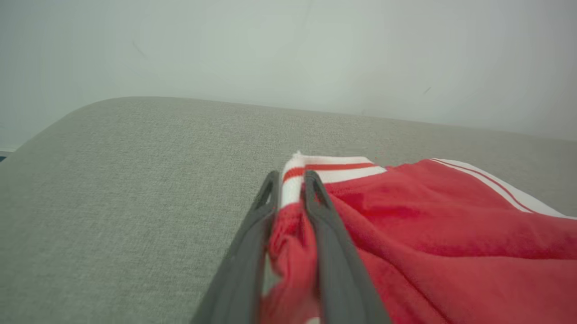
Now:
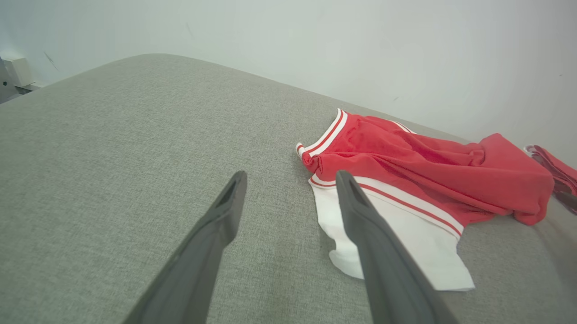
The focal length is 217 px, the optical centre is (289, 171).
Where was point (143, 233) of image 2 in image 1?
out of view
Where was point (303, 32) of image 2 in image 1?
[297, 29]
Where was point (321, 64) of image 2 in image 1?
[326, 68]
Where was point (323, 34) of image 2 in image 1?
[326, 28]
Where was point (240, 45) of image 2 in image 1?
[215, 60]
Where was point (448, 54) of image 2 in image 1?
[500, 32]
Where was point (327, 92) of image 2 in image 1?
[338, 102]
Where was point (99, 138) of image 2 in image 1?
out of view
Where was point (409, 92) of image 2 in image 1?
[446, 89]
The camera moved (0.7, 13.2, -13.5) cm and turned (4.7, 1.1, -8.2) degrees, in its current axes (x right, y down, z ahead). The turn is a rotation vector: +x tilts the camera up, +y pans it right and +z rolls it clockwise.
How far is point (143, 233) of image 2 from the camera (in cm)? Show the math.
Same point in image 1: out of view, so can't triangulate
Depth by eye ~ 15.5 cm
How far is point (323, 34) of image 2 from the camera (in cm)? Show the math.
Same point in image 1: (326, 28)
Lens distortion: small
With the camera's turn undone = (326, 28) rotated by (-4.7, -1.1, 8.2) degrees = (338, 59)
Shift in y = 59 - 34 = 25 px
Pixels from centre = 59 - 171 = -112 px
Depth = (focal length * move down - pixels from centre * move ahead) / shift = (217 * 13.2 - (-112) * (-13.5)) / 25 = (2864.4 - 1512) / 25 = 1352.4 / 25 = 54.1 cm
